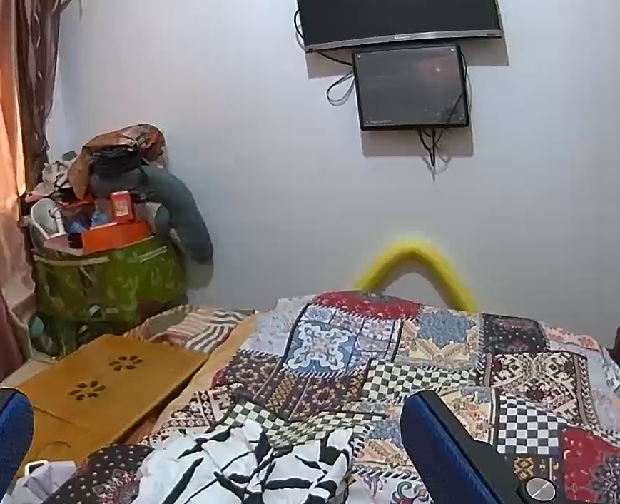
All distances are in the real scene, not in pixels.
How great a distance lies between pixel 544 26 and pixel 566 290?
0.970m

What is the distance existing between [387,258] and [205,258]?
78.8 centimetres

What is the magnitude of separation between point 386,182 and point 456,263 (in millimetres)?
403

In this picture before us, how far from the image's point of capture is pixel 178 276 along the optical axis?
75.12 inches

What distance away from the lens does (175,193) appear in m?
1.747

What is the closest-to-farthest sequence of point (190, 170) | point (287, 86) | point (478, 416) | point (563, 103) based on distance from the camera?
point (478, 416), point (563, 103), point (287, 86), point (190, 170)

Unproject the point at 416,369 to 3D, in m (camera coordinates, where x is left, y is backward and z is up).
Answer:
(-0.201, -0.778, -0.209)

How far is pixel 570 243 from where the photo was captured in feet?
4.812

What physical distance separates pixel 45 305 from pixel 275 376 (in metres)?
1.430

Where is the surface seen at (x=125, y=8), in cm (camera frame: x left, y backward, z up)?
(82.3, -177.3, 120.1)

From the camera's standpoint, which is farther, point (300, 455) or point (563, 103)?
point (563, 103)

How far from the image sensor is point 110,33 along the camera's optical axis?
182.9 centimetres

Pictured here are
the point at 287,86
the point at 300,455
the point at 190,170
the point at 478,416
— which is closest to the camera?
the point at 300,455

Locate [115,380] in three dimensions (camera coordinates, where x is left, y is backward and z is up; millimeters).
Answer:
(410, -850, -278)

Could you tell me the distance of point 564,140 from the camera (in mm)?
1388

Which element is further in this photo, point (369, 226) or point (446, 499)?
point (369, 226)

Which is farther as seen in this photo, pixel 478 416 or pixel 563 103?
pixel 563 103

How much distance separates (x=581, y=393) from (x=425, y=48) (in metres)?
1.200

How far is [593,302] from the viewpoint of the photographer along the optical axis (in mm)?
1480

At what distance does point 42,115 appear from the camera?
6.054 feet

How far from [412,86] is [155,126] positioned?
111.5 centimetres

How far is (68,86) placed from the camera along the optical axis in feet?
6.483

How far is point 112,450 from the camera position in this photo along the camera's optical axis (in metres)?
0.527
